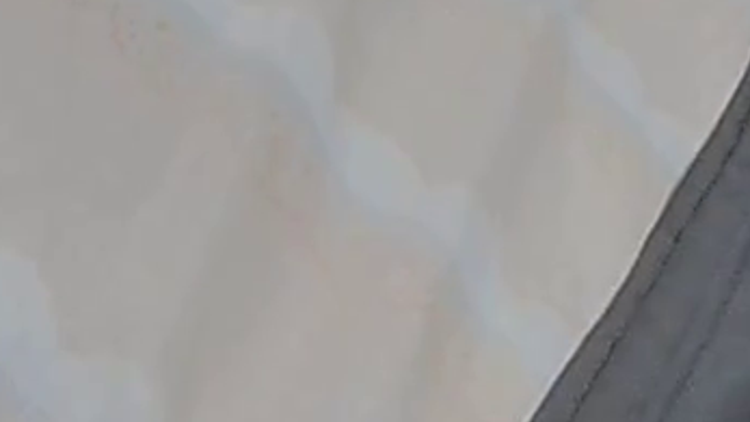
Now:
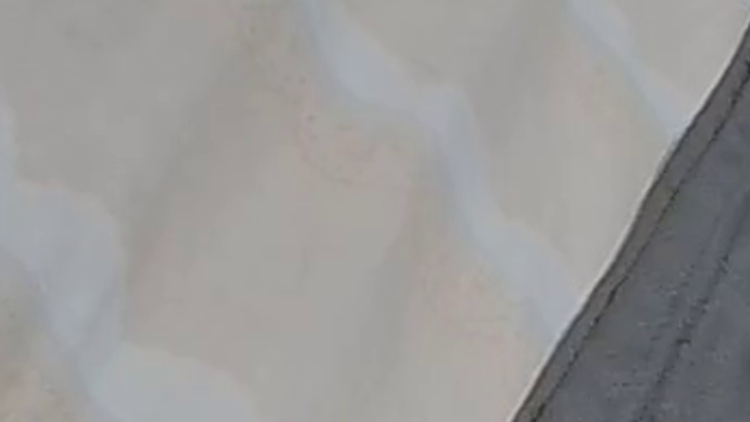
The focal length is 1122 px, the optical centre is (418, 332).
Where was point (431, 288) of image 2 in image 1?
[450, 389]
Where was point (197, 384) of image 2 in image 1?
out of view
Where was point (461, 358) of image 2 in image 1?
out of view
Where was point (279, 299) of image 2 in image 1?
out of view
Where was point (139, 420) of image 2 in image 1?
out of view
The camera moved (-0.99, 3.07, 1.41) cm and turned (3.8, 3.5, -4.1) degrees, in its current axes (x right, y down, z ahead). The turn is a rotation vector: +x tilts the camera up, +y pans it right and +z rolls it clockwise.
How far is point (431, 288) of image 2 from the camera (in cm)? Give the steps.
In image 1: (450, 389)
Lens distortion: small
With the camera's turn undone = (450, 389) rotated by (-3.8, -3.5, 4.1) degrees = (375, 464)
Shift in y = 464 − 288 = 176 px
Pixels from centre = 464 − 332 = 132 px
Depth = (focal length × move down − pixels from centre × move ahead) / shift = (1122 × 3.07 − 132 × 1.41) / 176 = (3444.54 − 186.12) / 176 = 3258.42 / 176 = 18.5 cm
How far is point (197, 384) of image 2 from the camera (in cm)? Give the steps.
In image 1: out of view, so can't triangulate
Depth by eye ≈ 15.4 cm
